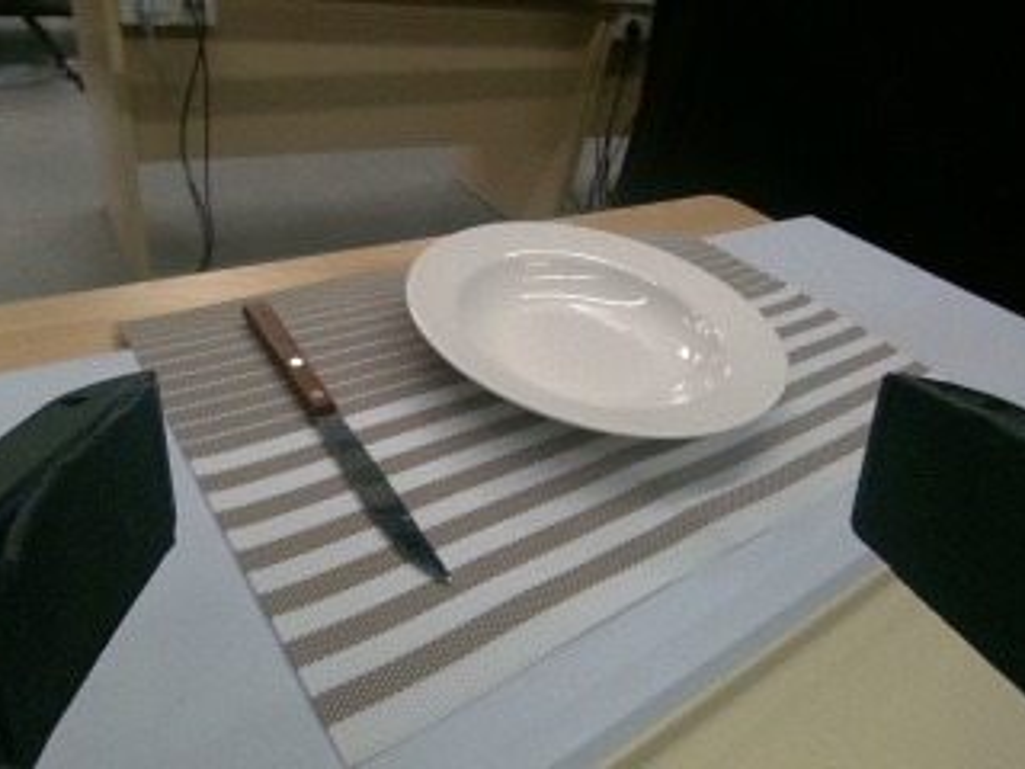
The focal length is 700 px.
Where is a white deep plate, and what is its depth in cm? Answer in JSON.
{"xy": [571, 315], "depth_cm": 44.0}
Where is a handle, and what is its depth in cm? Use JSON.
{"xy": [261, 318], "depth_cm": 38.6}
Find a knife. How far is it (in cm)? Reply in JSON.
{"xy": [366, 475], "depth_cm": 31.3}
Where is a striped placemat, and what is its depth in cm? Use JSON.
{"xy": [571, 517], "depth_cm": 31.3}
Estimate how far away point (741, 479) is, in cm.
35.0
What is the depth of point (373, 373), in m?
0.378
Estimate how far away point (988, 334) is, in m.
0.514
